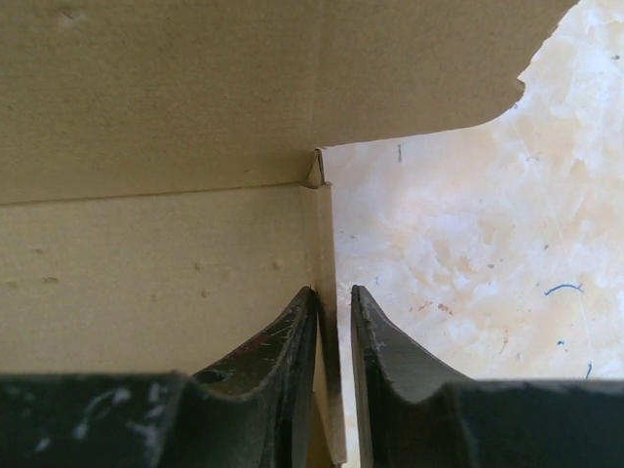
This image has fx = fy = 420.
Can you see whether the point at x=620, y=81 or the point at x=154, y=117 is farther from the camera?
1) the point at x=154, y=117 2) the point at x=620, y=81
2
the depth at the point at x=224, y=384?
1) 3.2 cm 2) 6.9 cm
2
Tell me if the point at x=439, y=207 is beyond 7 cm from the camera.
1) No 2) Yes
2
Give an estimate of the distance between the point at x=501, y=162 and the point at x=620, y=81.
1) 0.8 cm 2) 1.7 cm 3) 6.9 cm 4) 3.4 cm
3
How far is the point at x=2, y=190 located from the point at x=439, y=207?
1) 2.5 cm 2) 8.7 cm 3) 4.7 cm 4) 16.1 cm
4
